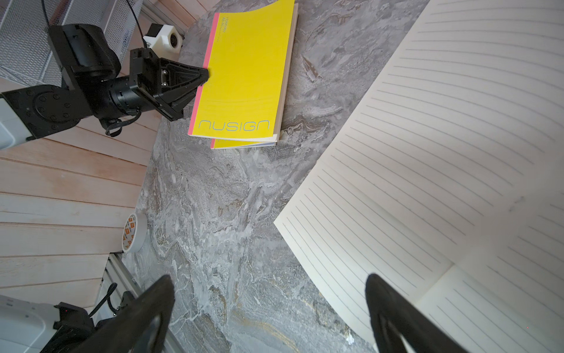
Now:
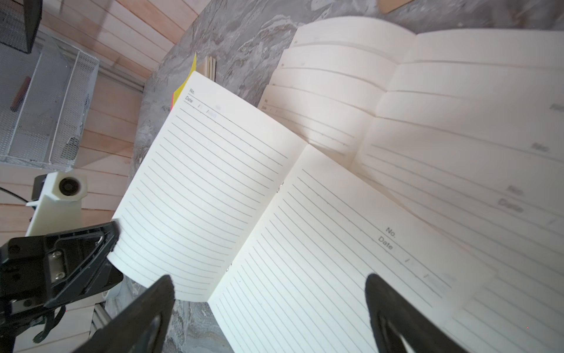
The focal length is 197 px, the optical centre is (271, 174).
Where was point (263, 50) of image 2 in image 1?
[377, 9]
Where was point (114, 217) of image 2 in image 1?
moved
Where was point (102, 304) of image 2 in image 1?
[117, 254]
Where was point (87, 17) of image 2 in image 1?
out of view
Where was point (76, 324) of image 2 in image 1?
[90, 270]
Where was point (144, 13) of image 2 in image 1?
out of view
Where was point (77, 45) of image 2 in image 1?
out of view
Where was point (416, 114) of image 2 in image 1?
out of view
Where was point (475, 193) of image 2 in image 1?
out of view
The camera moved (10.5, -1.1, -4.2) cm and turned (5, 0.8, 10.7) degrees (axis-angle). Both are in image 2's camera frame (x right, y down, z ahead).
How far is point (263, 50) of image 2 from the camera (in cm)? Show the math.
Match in image 1: (377, 9)
Lens distortion: small, but non-square pixels can throw off triangulation
Depth by eye ≈ 30.0 cm
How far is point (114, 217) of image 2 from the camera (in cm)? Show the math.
Match in image 1: it moved, so can't triangulate
Depth by eye ≈ 20.3 cm
